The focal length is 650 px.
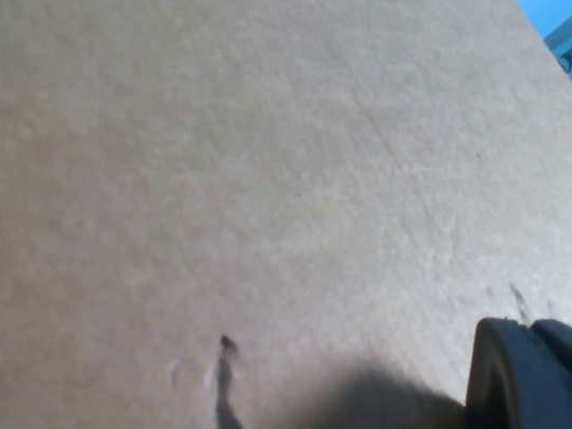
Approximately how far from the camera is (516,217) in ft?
0.595

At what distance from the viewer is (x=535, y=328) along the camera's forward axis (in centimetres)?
11.1

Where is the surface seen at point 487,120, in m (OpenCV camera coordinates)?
(0.062, -0.029, 0.204)

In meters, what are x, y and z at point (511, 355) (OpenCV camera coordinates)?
(0.035, 0.022, 0.102)

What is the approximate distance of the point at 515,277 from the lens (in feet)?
0.540

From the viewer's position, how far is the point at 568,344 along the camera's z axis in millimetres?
102

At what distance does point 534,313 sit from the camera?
160 millimetres

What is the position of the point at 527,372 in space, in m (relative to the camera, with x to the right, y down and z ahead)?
(0.036, 0.024, 0.097)

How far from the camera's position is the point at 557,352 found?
0.340 feet

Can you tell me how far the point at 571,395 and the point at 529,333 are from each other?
0.024 metres

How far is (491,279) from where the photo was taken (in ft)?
0.518

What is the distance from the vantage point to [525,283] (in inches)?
6.54

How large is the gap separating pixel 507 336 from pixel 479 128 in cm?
10.1

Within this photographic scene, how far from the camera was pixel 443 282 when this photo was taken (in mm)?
146
